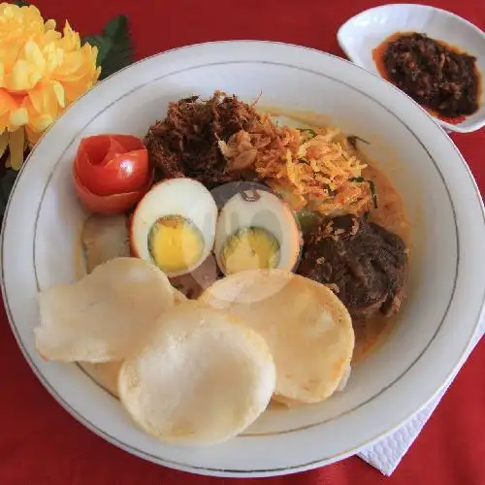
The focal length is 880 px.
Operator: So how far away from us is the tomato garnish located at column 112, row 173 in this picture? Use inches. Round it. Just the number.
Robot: 17
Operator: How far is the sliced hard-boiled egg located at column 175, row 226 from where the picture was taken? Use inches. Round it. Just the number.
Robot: 18
